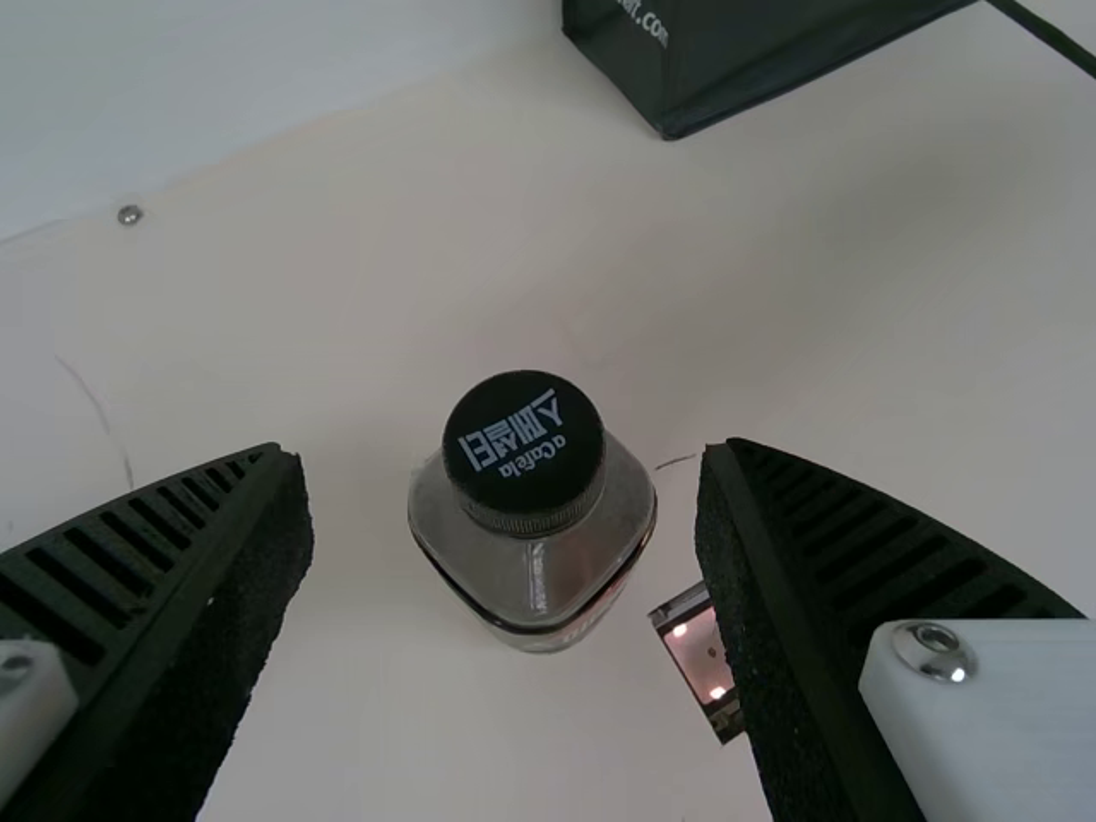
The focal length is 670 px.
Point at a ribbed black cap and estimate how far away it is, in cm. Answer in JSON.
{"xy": [523, 444], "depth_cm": 15.8}
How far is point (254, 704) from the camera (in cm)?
28.8
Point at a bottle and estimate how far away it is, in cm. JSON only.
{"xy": [531, 509], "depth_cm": 15.1}
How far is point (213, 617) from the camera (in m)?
0.08
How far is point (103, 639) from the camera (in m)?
0.07
